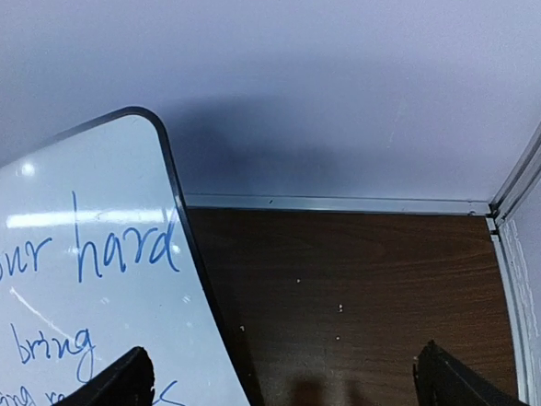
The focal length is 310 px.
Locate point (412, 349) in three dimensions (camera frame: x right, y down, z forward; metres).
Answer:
(0.155, 0.161, 0.292)

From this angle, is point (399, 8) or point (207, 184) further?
point (207, 184)

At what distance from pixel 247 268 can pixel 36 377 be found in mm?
274

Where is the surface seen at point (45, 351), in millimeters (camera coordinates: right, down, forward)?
(-204, 133, 209)

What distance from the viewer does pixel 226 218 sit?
423 millimetres

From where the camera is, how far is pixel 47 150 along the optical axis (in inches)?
7.44

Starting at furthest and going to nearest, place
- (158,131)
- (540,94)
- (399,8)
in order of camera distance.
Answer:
(540,94)
(399,8)
(158,131)

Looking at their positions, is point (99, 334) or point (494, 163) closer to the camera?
point (99, 334)

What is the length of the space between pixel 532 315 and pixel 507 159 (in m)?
0.215

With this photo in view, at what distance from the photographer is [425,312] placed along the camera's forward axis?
314 mm

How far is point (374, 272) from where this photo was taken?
353 millimetres

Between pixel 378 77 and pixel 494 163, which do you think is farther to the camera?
pixel 494 163

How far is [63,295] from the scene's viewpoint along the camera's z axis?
0.204 meters

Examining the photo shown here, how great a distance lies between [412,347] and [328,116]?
0.272 m

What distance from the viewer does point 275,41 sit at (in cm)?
26.6

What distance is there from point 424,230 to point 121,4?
441 mm

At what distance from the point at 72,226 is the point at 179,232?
85 millimetres

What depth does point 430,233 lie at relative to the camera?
14.71 inches

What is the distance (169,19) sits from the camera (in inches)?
9.97

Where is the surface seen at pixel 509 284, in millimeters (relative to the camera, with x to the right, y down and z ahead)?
(317, 109, 321)

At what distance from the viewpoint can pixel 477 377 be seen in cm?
6.3

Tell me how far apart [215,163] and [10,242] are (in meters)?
0.269

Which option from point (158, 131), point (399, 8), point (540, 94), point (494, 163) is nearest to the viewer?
point (158, 131)
